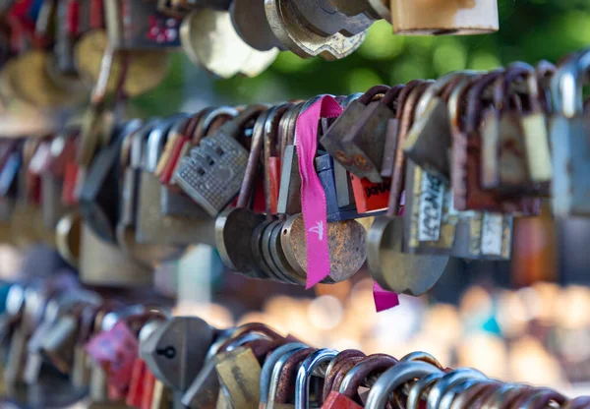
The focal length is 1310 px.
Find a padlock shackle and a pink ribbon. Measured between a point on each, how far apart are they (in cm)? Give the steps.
Padlock shackle: pixel (400, 144), depth ≈ 64.5 cm
Pink ribbon: pixel (319, 200), depth ≈ 70.6 cm
Gap in the image plane ≈ 4.8 cm
Depth gap = 70.6 − 64.5 = 6.1 cm
Straight-line distance = √(gap in the image plane² + depth gap²) = √(4.8² + 6.1²) = 7.8 cm
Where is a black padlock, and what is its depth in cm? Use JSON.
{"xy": [331, 192], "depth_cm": 72.0}
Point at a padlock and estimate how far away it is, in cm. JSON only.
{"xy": [392, 230], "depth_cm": 63.3}
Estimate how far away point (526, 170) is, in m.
0.586
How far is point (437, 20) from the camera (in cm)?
64.0
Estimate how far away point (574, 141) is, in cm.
56.7
